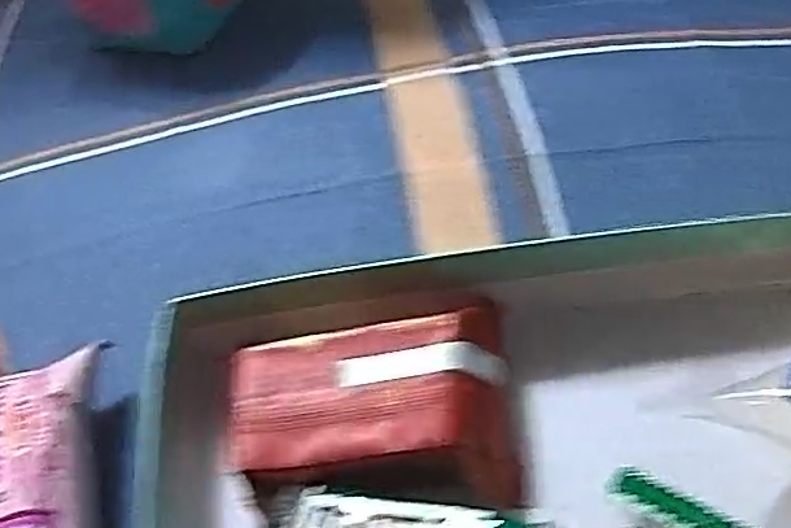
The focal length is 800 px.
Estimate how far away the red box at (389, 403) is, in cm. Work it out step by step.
True size ≈ 7.7 cm
Edges: (228, 405), (510, 402)
Size in pixels = √((510 - 228)² + (405 - 402)²) = 282 px
Depth = focal length × true size / size in pixels = 800 × 7.7 / 282 = 21.8 cm
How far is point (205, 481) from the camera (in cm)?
22.7
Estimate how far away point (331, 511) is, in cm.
19.4
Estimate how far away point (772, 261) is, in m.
0.218
